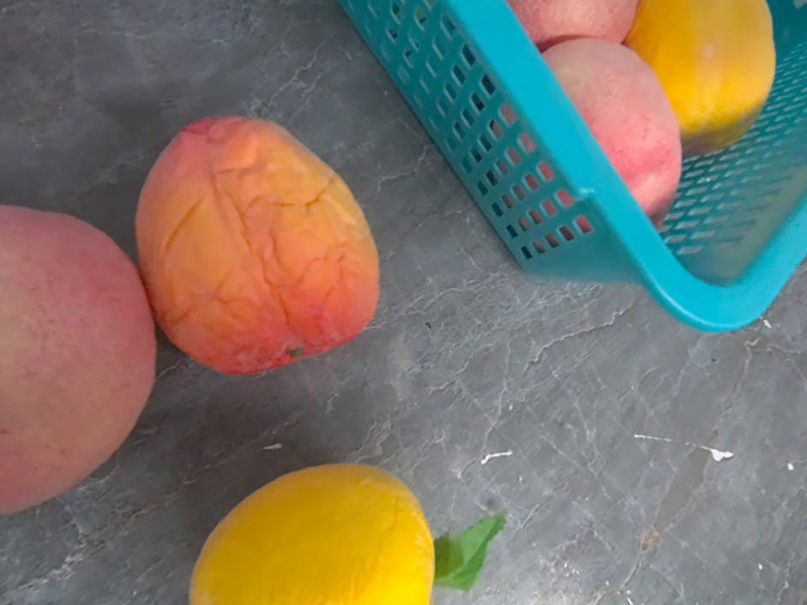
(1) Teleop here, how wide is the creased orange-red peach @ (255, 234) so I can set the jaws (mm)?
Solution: 62 millimeters or so.
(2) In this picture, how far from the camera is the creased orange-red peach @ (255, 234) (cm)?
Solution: Around 15.6 centimeters.
